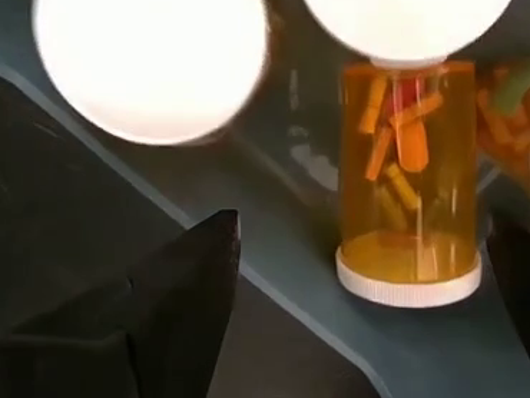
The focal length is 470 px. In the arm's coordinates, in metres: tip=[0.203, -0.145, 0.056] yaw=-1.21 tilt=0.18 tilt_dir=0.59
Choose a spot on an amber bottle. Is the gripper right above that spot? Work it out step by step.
Amber bottle: pixel (407, 171)
Where the gripper would land: (369, 195)
Gap right in the image ≈ 0.010 m
Gap up in the image ≈ 0.008 m
Image right, in the arm's axes = (cos(yaw), sin(yaw)) = (cos(-1.21), sin(-1.21)) = (0.353, -0.936)
Image up, in the arm's axes = (-sin(yaw), cos(yaw)) = (0.936, 0.353)
Move = gap right × image right + gap up × image up = 0.010 × (0.353, -0.936) + 0.008 × (0.936, 0.353) = (0.011, -0.007) m
New position = tip + move = (0.203, -0.145) + (0.011, -0.007) = (0.214, -0.152) m
Length of the move = √(0.011² + (-0.007)²) = 0.013 m
Lined up (within 0.02 m)? 0.013 < 0.02, so yes
